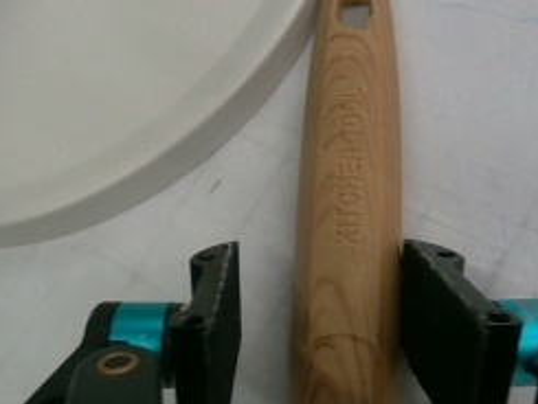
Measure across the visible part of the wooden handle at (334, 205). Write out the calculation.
Actual size ≈ 2.2 cm
Edge pixels: (299, 205), (398, 207)
Size in pixels = √((398 − 299)² + (207 − 205)²) = 99 px
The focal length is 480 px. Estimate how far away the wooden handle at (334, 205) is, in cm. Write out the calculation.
Distance from the camera = focal length × actual size ÷ size in pixels = 480 × 2.2 ÷ 99 = 10.7 cm
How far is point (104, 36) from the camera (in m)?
0.137
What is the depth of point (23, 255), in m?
0.136
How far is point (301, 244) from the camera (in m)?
0.109
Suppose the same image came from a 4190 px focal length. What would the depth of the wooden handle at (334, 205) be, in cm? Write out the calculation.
Distance from the camera = focal length × actual size ÷ size in pixels = 4190 × 2.2 ÷ 99 = 93.1 cm
